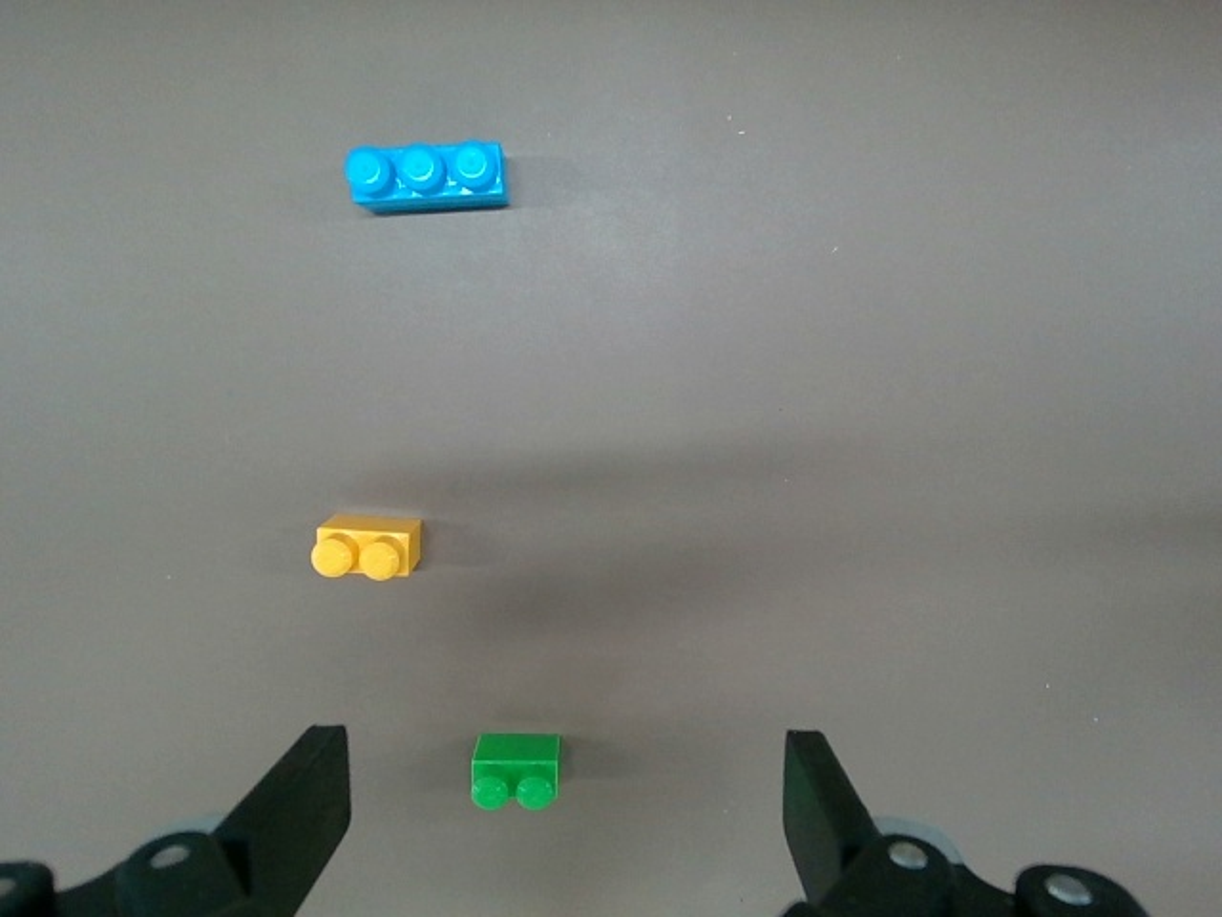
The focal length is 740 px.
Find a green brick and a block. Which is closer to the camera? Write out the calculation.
Green brick: pixel (516, 765), depth ≈ 53.7 cm
Block: pixel (422, 176), depth ≈ 44.7 cm
Depths: 44.7 < 53.7
Closer: block
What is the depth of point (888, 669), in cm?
57.4
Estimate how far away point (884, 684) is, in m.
0.577
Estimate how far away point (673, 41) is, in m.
0.483
